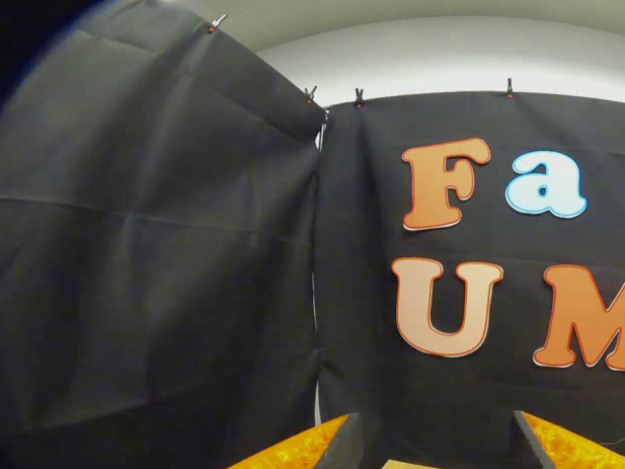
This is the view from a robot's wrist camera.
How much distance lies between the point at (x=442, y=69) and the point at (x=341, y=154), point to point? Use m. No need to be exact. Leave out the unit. 0.58
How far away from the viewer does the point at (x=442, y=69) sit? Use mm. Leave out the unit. 1097
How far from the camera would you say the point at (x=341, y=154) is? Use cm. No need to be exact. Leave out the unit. 115
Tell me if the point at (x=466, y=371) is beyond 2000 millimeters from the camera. No.
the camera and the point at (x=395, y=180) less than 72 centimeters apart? No.
